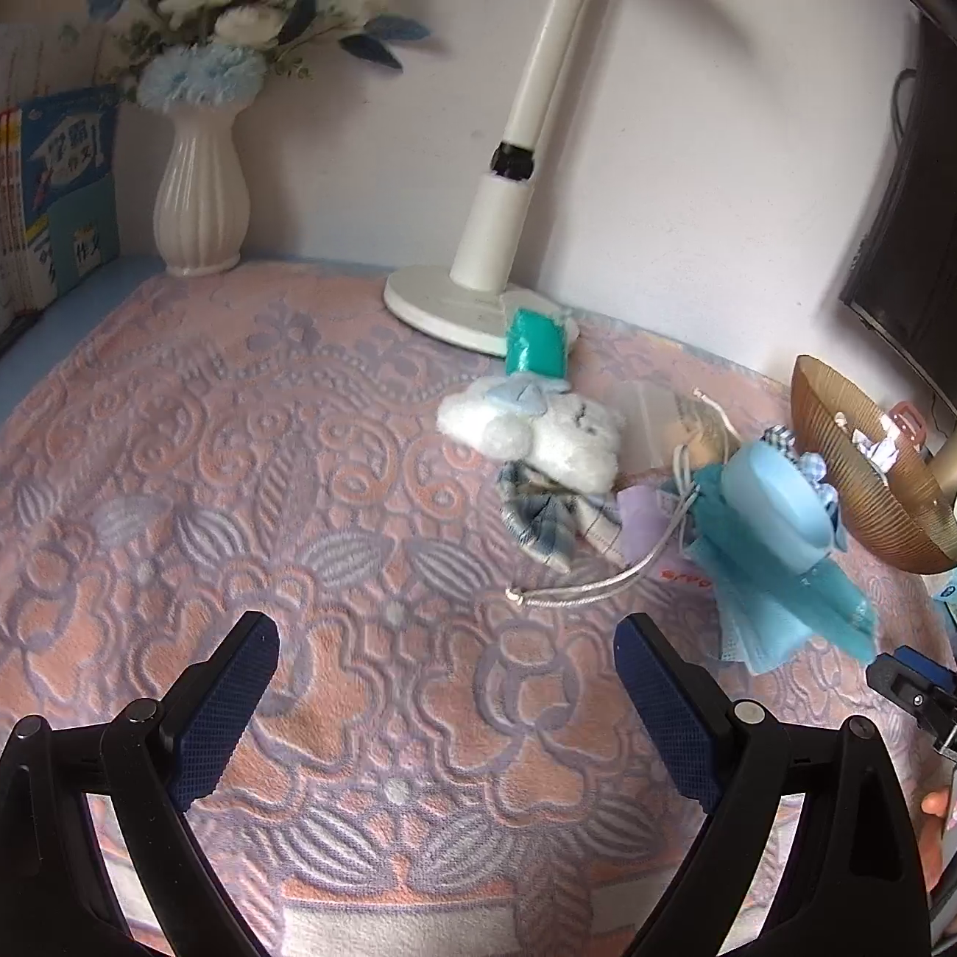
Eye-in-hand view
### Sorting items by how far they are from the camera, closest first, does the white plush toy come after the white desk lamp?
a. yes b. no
b.

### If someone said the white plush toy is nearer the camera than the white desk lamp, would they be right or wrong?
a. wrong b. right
b.

